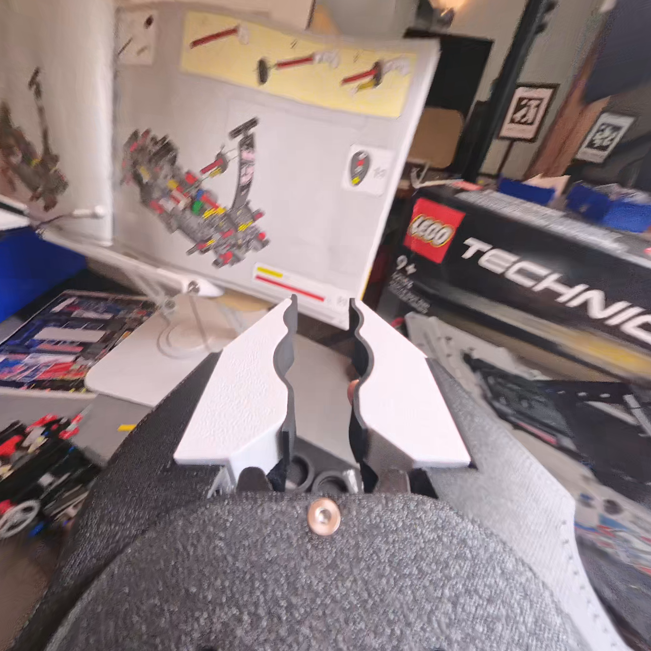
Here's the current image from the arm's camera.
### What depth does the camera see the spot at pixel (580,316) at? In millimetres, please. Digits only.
163

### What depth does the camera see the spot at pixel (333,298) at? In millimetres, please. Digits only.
221

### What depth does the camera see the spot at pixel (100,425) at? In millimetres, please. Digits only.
301

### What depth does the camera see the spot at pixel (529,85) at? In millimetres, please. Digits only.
1717

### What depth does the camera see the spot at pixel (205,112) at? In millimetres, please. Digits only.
204

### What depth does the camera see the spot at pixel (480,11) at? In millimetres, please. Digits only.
2777

